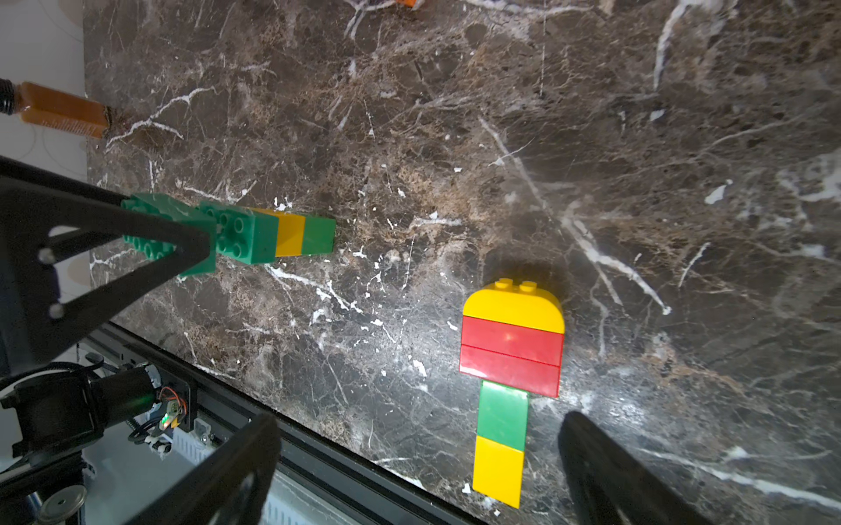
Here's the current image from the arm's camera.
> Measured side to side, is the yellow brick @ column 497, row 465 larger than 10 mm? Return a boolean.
true
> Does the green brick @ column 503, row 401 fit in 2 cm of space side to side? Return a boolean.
false
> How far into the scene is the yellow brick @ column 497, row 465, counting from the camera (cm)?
19.9 cm
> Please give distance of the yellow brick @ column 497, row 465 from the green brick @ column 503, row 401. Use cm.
4.3 cm
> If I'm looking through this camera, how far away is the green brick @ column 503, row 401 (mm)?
195 mm
